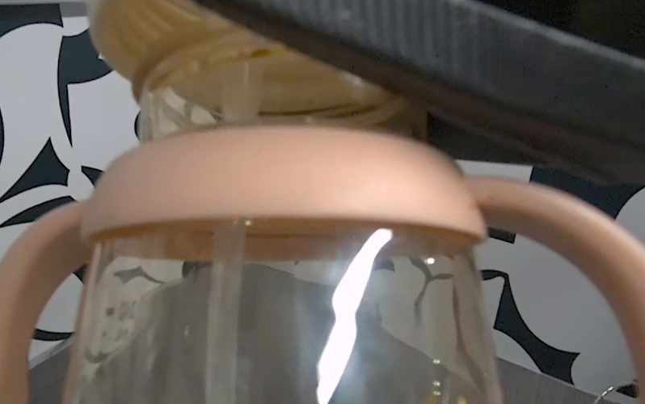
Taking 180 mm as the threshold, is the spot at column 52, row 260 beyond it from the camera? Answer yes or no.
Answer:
No.
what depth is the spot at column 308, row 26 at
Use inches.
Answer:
About 2 in.
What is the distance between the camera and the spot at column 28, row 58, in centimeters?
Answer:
About 58 cm.
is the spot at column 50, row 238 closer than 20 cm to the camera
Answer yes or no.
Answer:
Yes.
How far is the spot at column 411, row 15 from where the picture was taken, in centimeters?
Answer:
About 6 cm.
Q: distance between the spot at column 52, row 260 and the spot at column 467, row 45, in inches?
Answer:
About 3 in.
